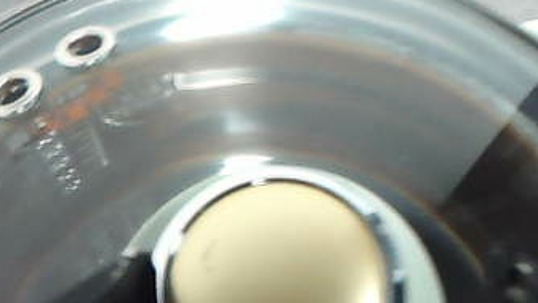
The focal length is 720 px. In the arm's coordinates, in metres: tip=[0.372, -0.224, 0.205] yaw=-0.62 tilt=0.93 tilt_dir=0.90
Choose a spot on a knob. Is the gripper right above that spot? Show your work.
Knob: pixel (279, 292)
Spot straight below the gripper: (320, 271)
Error right in the image ≈ -0.007 m
Error up in the image ≈ -0.005 m
Image right, in the arm's axes = (cos(yaw), sin(yaw)) = (cos(-0.62), sin(-0.62)) = (0.814, -0.581)
Image up, in the arm's axes = (-sin(yaw), cos(yaw)) = (0.581, 0.814)
Move = error right × image right + error up × image up = -0.007 × (0.814, -0.581) + (-0.005) × (0.581, 0.814) = (-0.009, 0.000) m
Target = tip + move = (0.372, -0.224) + (-0.009, 0.000) = (0.363, -0.224) m
Distance to move = √((-0.009)² + 0.000²) = 0.009 m
Lined up (within 0.02 m)? 0.009 < 0.02, so yes
